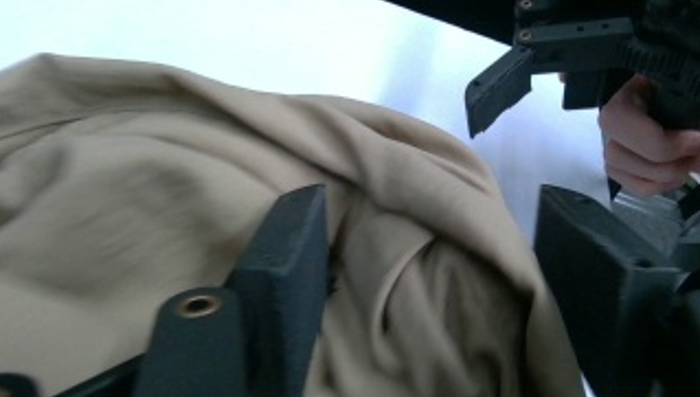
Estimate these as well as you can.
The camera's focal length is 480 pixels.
Input: Camera-to-spot at (29,354) range, in cm? Return JSON.
Output: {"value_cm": 14.7}
Input: distance from camera to the cloth located at (145,183), in cm? Return JSON.
Output: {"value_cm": 15.1}
